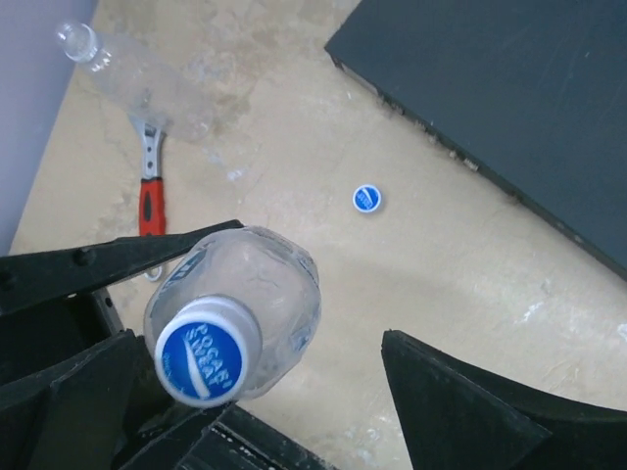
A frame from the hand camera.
> Drag the cap at column 208, row 347 horizontally toward the nearest side edge of the frame. Which of its sides is at the back, left or right?
right
> With only the camera's flash as light, would the bottle at column 231, row 320 receive more flash light than the red-handled wrench at column 153, row 205?
yes
> If the image is covered over from the top downward, is the bottle at column 231, row 320 hidden before the red-handled wrench at column 153, row 205?
no
> Suppose scene points in front of the lens get negative z values. Which object's z is the maximum of the two, the cap at column 208, row 347 or the red-handled wrench at column 153, row 205?
the cap
> Would the red-handled wrench at column 153, row 205 have to move rightward in the picture to reach its centre?
yes
